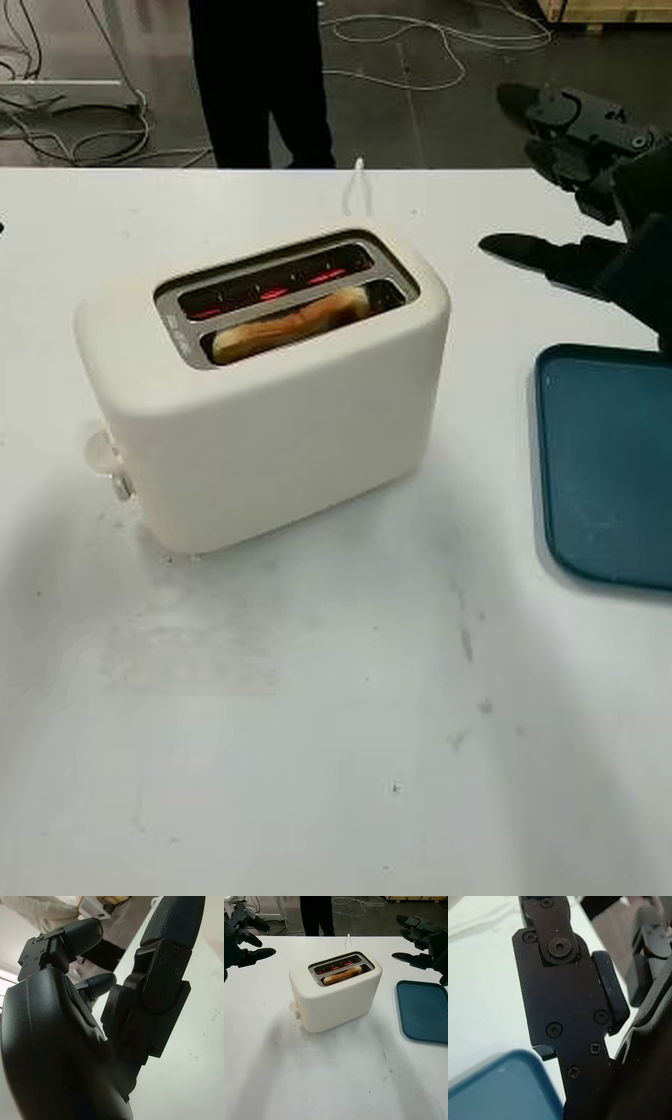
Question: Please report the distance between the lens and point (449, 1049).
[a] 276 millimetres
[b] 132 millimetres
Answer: a

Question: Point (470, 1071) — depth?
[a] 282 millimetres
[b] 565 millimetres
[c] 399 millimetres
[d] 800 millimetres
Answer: a

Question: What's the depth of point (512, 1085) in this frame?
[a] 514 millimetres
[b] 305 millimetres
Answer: b

